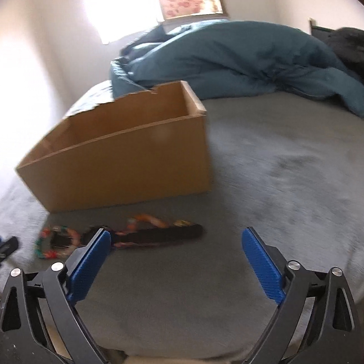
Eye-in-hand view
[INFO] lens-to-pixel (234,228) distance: 17.6 cm
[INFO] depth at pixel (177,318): 11.5 cm
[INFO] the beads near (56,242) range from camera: 19.0 cm
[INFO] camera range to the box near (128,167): 17.3 cm
